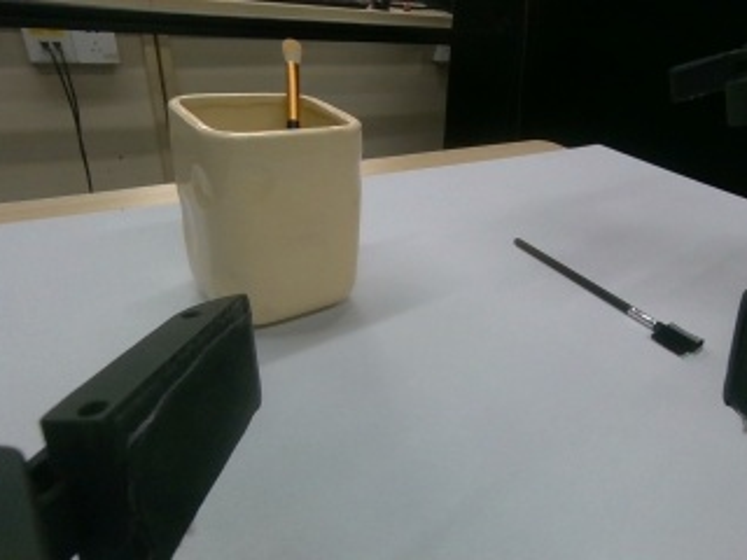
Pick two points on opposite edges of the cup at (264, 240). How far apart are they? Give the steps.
Real span: about 13.5 cm
Endpoints: (264, 94), (264, 323)
Span in the image = 323 - 94 = 229 px
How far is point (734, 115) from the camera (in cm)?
26.6
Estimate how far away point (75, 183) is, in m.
1.239
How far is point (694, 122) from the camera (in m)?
1.116
